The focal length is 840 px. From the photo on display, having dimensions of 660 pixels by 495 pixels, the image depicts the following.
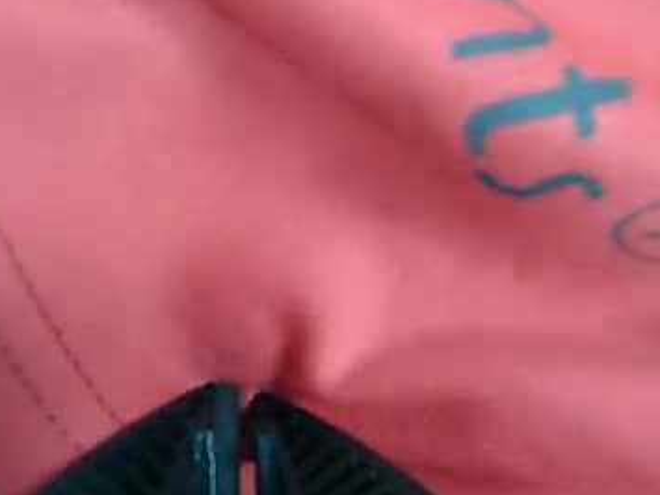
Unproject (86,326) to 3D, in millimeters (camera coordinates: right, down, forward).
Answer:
(-37, 12, 125)

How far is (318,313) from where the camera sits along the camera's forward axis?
5.11 inches

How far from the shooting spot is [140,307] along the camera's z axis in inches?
4.98

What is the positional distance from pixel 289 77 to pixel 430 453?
6.7cm

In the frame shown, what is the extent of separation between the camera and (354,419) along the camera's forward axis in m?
0.14

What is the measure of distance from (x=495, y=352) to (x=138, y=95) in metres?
0.07

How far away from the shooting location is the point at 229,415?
0.393 feet

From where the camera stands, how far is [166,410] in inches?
4.63

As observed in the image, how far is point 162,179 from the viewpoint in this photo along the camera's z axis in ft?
0.40

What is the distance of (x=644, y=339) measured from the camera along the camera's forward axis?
141 mm

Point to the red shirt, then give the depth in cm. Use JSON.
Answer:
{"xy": [424, 214], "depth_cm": 12.9}

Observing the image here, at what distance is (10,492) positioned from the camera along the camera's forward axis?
0.418 ft

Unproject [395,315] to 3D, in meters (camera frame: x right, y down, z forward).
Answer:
(0.010, 0.011, 0.134)

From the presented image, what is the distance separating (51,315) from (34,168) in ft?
0.07

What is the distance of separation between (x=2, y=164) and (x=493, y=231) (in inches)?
2.88
